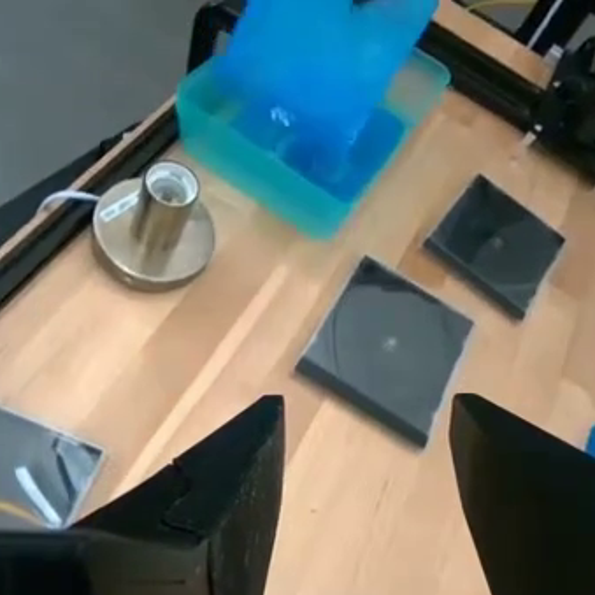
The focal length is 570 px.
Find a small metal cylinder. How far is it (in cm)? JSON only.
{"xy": [169, 183], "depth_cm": 42.0}
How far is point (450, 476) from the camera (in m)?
0.47
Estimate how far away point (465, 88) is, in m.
0.71
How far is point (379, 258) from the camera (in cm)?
54.7
